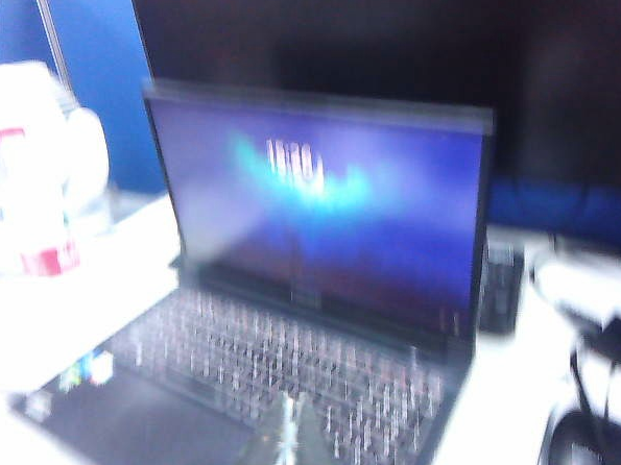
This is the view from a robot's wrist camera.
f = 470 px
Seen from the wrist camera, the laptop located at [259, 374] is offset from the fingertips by 2.7 inches to the left.
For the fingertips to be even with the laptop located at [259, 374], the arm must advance 9.3 inches.
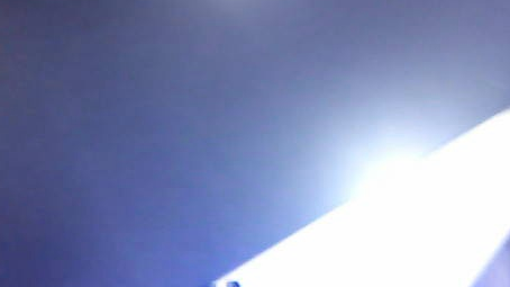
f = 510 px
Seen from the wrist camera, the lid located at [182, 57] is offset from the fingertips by 0.4 inches to the left.
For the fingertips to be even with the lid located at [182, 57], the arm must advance 1.5 inches.
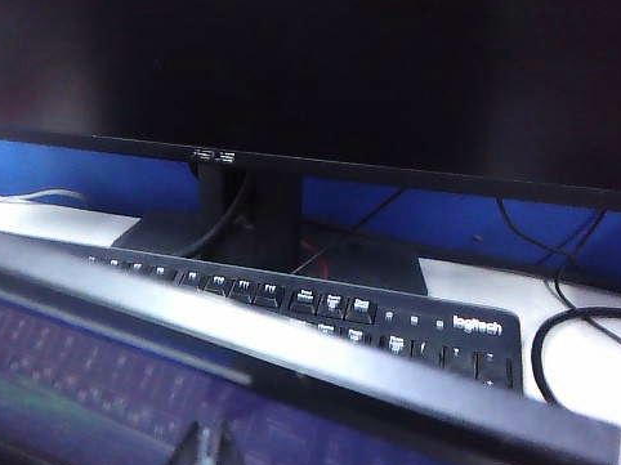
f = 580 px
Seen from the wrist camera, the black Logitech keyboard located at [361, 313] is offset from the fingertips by 2.7 inches to the right.
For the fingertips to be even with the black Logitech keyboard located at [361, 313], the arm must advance 9.1 inches.
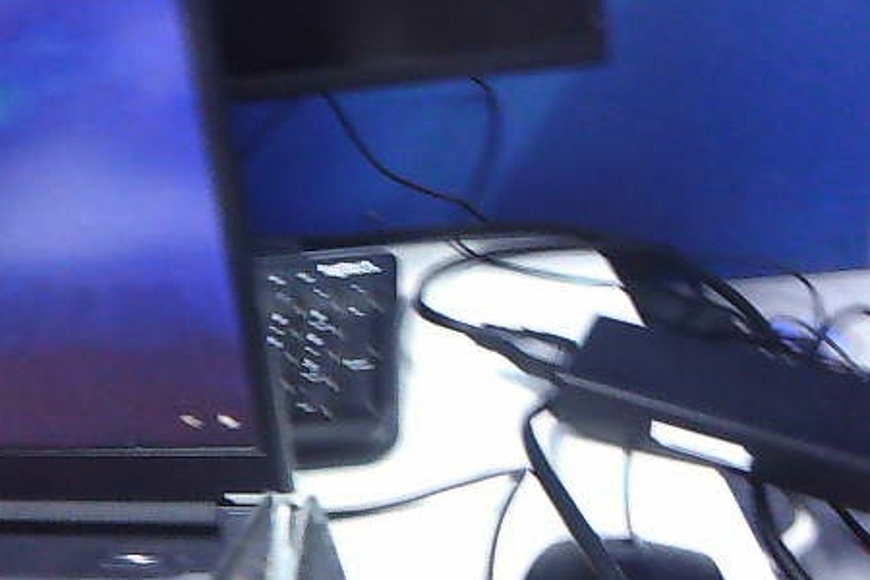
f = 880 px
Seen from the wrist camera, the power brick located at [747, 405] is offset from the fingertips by 5.9 inches to the right.
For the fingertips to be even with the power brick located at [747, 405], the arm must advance 7.2 inches.
